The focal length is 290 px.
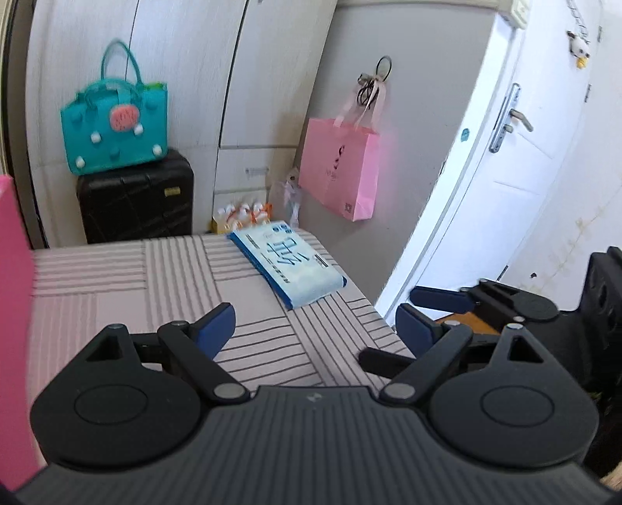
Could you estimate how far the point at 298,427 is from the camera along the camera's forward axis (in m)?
0.046

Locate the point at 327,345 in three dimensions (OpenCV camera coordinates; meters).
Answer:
(0.013, 0.096, 0.253)

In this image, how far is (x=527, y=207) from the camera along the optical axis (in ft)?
3.348

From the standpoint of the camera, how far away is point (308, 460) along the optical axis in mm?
38

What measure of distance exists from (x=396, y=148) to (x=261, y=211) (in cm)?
62.9

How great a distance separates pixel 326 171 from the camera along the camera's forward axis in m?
0.904

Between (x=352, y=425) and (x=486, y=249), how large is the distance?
3.991 feet

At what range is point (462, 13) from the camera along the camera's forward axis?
48.2 centimetres

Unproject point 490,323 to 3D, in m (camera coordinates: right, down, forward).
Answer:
(0.134, 0.064, 0.184)

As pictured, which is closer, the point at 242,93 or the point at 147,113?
the point at 147,113

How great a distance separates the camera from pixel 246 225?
44.10 inches

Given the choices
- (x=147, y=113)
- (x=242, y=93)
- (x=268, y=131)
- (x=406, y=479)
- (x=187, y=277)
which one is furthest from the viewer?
(x=268, y=131)

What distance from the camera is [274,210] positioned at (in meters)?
1.202

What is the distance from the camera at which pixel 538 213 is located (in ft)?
3.693

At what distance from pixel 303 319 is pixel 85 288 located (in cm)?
22.1

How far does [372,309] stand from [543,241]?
1.406 meters

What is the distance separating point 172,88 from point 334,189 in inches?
24.15

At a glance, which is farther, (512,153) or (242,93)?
(242,93)

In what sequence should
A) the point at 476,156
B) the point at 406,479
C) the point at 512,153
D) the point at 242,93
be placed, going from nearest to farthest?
the point at 406,479 → the point at 476,156 → the point at 512,153 → the point at 242,93

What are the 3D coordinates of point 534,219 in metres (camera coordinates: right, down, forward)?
(1.102, -0.102, 1.136)

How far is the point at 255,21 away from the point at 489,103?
0.752 m

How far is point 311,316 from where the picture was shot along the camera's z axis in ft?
0.918

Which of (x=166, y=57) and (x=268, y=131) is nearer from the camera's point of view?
(x=166, y=57)
